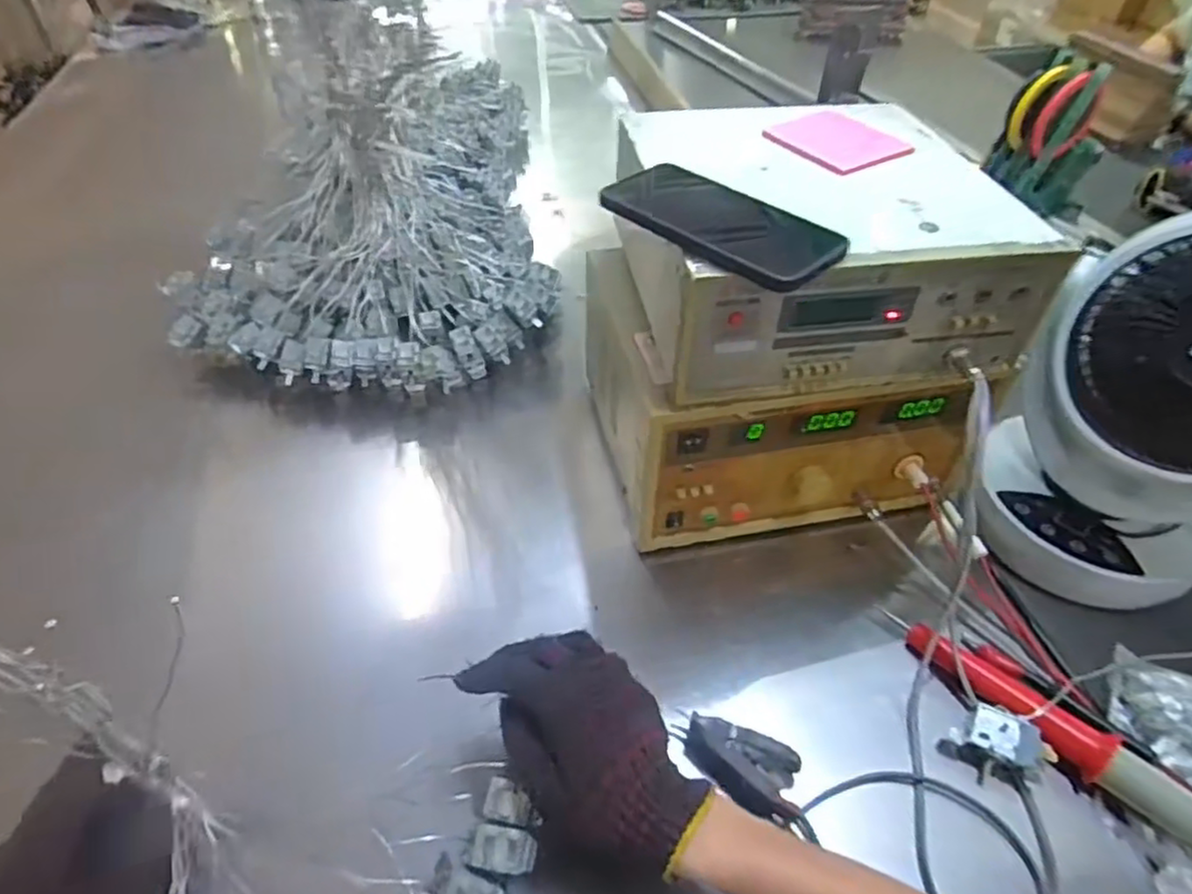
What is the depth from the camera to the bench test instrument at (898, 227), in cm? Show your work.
Edges: (635, 290), (1080, 247)
Real span across the view ≈ 36.6 cm
Span in the image = sqrt((1080 - 635)^2 + (290 - 247)^2) = 447 px
Focal length ≈ 690 px
Depth = focal length * real span / span in the image = 690 * 36.6 / 447 = 56.5 cm
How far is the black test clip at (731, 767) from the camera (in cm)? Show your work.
Edges: (673, 727), (792, 786)
Real span across the view ≈ 9.5 cm
Span in the image = sqrt((792 - 673)^2 + (786 - 727)^2) = 133 px
Depth = focal length * real span / span in the image = 690 * 9.5 / 133 = 49.3 cm
